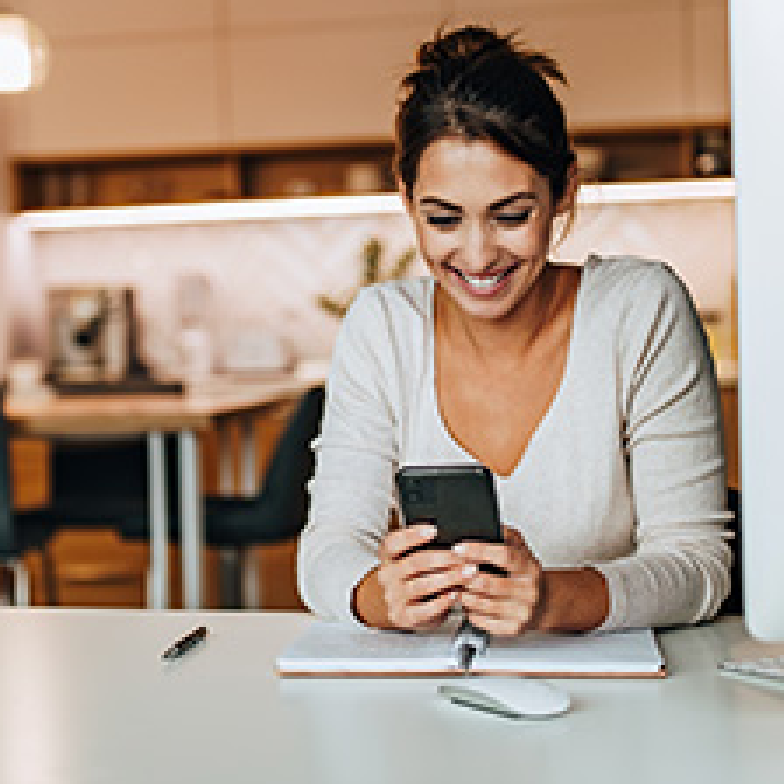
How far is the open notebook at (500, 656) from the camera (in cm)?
122.9
